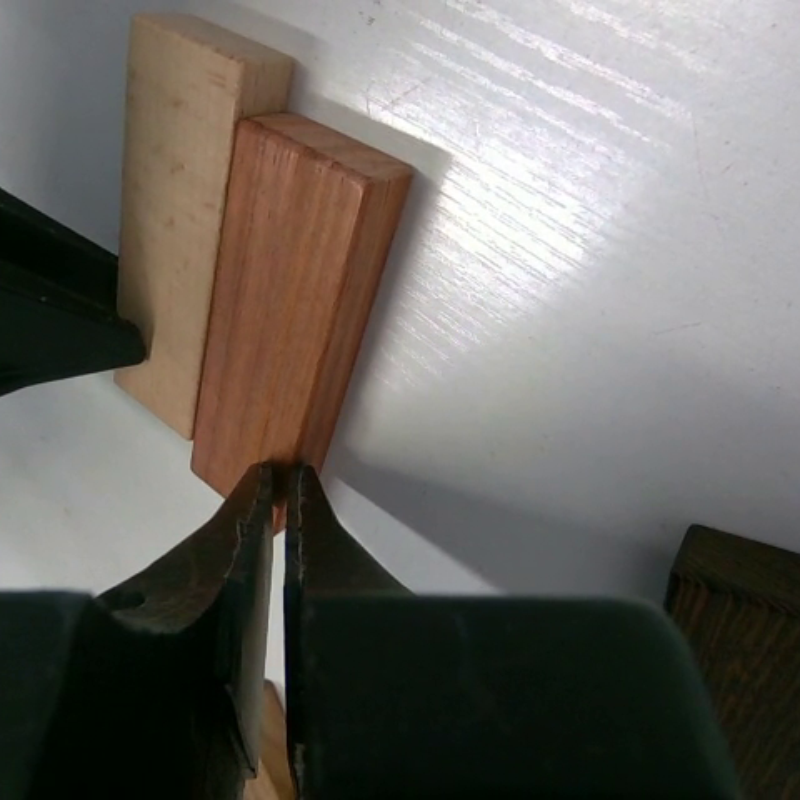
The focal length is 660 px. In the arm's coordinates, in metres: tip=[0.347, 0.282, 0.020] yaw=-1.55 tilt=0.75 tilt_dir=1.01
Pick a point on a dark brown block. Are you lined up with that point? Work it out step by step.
Dark brown block: at (745, 652)
Spot straight below the gripper: (314, 457)
Error right in the picture: about 0.090 m
Error up in the picture: about 0.009 m (as if seen from straight overhead; perspective puts the point's pixel below the landing spot)
Picture right, in the arm's axes = (cos(yaw), sin(yaw)) = (cos(-1.55), sin(-1.55)) = (0.021, -1.000)
Picture up, in the arm's axes = (-sin(yaw), cos(yaw)) = (1.000, 0.021)
Move = error right * picture right + error up * picture up = 0.090 * (0.021, -1.000) + 0.009 * (1.000, 0.021) = (0.011, -0.090) m
Target = tip + move = (0.347, 0.282) + (0.011, -0.090) = (0.358, 0.192) m
Length of the move = sqrt(0.011^2 + (-0.090)^2) = 0.091 m
Lined up (within 0.02 m)? 0.091 >= 0.02, so no
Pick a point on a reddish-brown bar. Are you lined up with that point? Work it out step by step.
Reddish-brown bar: at (295, 300)
Spot straight below the gripper: (314, 457)
Error right in the picture: about 0.008 m (as if seen from straight overhead; perspective puts the point's pixel left of the landing spot)
Error up in the picture: about 0.045 m
Picture right, in the arm's axes = (cos(yaw), sin(yaw)) = (cos(-1.55), sin(-1.55)) = (0.021, -1.000)
Picture up, in the arm's axes = (-sin(yaw), cos(yaw)) = (1.000, 0.021)
Move = error right * picture right + error up * picture up = 0.008 * (0.021, -1.000) + 0.045 * (1.000, 0.021) = (0.045, -0.007) m
Target = tip + move = (0.347, 0.282) + (0.045, -0.007) = (0.392, 0.275) m
Length of the move = sqrt(0.045^2 + (-0.007)^2) = 0.046 m
Lined up (within 0.02 m)? 0.046 >= 0.02, so no
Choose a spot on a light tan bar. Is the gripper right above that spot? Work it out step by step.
Light tan bar: at (180, 200)
Spot straight below the gripper: (314, 457)
Error right in the picture: about -0.020 m
Error up in the picture: about 0.059 m
Picture right, in the arm's axes = (cos(yaw), sin(yaw)) = (cos(-1.55), sin(-1.55)) = (0.021, -1.000)
Picture up, in the arm's axes = (-sin(yaw), cos(yaw)) = (1.000, 0.021)
Move = error right * picture right + error up * picture up = -0.020 * (0.021, -1.000) + 0.059 * (1.000, 0.021) = (0.059, 0.021) m
Target = tip + move = (0.347, 0.282) + (0.059, 0.021) = (0.406, 0.303) m
Length of the move = sqrt(0.059^2 + 0.021^2) = 0.063 m
Lined up (within 0.02 m)? 0.063 >= 0.02, so no
